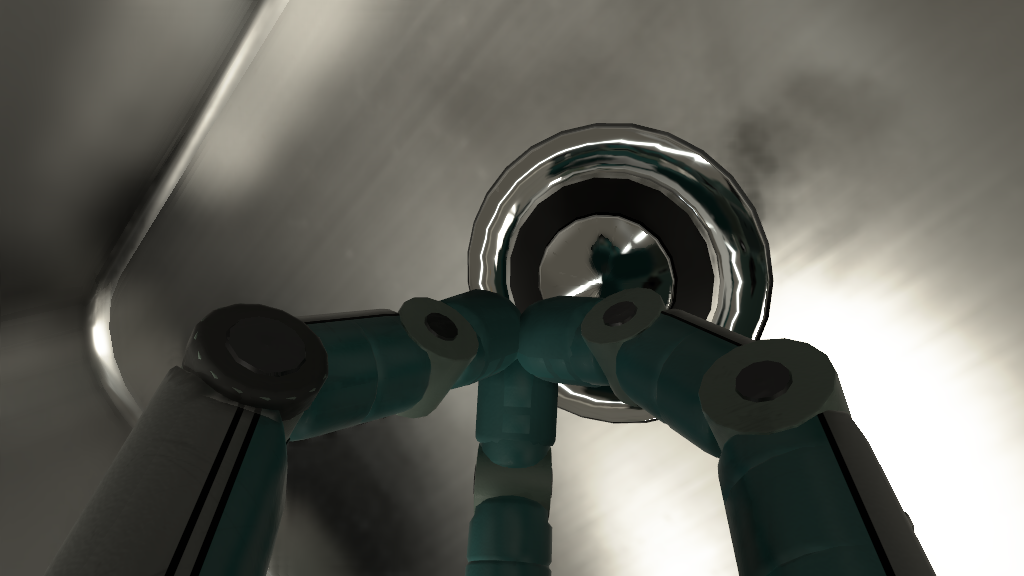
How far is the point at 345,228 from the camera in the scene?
0.682 feet

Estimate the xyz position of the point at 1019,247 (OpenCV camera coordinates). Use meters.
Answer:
(0.118, -0.009, 0.138)

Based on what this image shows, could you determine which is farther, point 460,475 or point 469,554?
point 460,475

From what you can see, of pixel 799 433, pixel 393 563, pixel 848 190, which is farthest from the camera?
pixel 393 563

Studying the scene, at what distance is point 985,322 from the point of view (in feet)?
0.47

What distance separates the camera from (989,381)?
0.15 m

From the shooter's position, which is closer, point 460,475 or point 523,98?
point 523,98

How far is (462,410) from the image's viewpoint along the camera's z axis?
0.681 ft

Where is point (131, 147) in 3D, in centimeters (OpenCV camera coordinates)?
(-13.5, -5.0, 21.0)

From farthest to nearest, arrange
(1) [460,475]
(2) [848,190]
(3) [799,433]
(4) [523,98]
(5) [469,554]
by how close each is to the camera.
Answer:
(1) [460,475]
(4) [523,98]
(2) [848,190]
(5) [469,554]
(3) [799,433]

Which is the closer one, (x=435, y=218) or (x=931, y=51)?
(x=931, y=51)

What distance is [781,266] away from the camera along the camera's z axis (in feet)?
0.52

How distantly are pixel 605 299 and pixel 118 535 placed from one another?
84 mm

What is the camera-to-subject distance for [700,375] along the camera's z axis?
86 millimetres

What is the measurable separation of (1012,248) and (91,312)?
0.33 metres

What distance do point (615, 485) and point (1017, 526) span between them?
10.4 cm

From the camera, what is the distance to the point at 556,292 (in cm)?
18.0

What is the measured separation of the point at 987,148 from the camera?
13.6 centimetres

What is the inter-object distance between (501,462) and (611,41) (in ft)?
0.37

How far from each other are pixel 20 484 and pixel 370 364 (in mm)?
235

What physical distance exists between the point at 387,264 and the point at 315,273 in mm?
32

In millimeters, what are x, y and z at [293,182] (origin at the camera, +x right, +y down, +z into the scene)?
(-78, -38, 211)

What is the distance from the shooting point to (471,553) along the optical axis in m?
0.12
